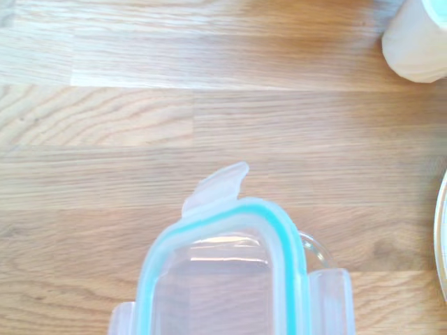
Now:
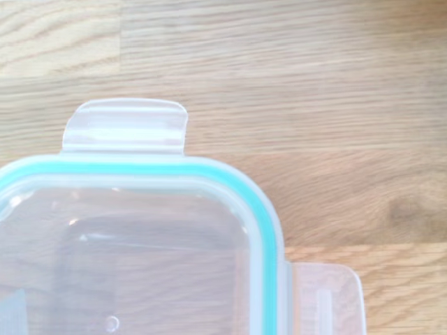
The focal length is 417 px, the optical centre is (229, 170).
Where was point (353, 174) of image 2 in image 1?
[351, 224]
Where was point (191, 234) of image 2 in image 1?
[243, 262]
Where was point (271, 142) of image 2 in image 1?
[297, 199]
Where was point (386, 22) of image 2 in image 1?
[374, 119]
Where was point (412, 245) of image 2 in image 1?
[388, 272]
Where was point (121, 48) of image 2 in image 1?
[193, 128]
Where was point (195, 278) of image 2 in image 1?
[246, 293]
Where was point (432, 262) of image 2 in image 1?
[400, 283]
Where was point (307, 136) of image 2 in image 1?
[321, 196]
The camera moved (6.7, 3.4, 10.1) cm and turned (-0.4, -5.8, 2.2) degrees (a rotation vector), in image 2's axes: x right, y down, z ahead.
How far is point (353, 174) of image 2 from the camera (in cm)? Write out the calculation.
In image 1: (351, 224)
Lens distortion: small
Corrected for the turn = (351, 224) rotated by (0.4, 5.8, -2.2) degrees = (400, 217)
Parallax in x = 400 - 353 = 47 px
Pixels from centre = 400 - 229 = 171 px
Depth = (focal length * move right - pixels from centre * move ahead) / parallax = (417 * 6.7 - 171 * 10.1) / 47 = (2793.9 - 1727.1) / 47 = 1066.8 / 47 = 22.7 cm
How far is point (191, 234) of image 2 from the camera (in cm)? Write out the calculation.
In image 1: (243, 262)
Lens distortion: small
Corrected for the turn = (243, 262) rotated by (0.4, 5.8, -2.2) degrees = (289, 258)
Parallax in x = 289 - 191 = 98 px
Pixels from centre = 289 - 229 = 60 px
Depth = (focal length * move right - pixels from centre * move ahead) / parallax = (417 * 6.7 - 60 * 10.1) / 98 = (2793.9 - 606) / 98 = 2187.9 / 98 = 22.3 cm
